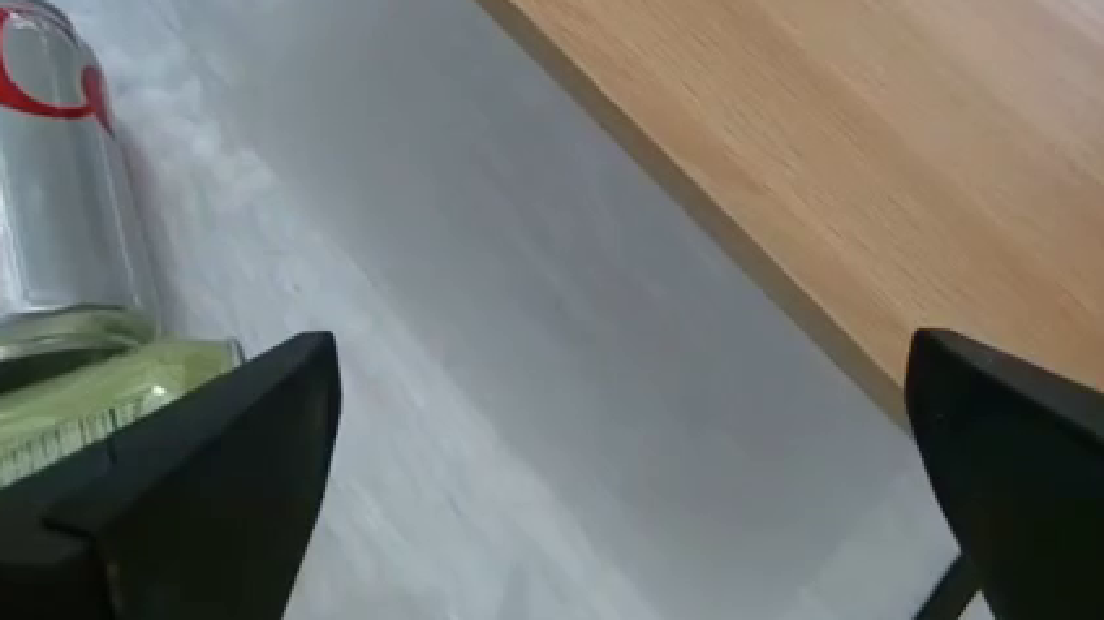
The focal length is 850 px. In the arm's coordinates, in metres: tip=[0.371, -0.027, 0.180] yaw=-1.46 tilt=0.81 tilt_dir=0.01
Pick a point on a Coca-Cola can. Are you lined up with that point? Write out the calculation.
Coca-Cola can: at (14, 238)
Where the gripper would land if lowered vertically: (522, 538)
Gap right in the picture ≈ -0.144 m
Gap up in the picture ≈ 0.065 m
Picture right, in the arm's axes = (cos(yaw), sin(yaw)) = (cos(-1.46), sin(-1.46)) = (0.111, -0.994)
Picture up, in the arm's axes = (-sin(yaw), cos(yaw)) = (0.994, 0.111)
Move = gap right × picture right + gap up × picture up = -0.144 × (0.111, -0.994) + 0.065 × (0.994, 0.111) = (0.049, 0.150) m
Target = tip + move = (0.371, -0.027) + (0.049, 0.150) = (0.420, 0.123) m
Length of the move = √(0.049² + 0.150²) = 0.158 m
Lined up (within 0.02 m)? 0.158 ≥ 0.02, so no
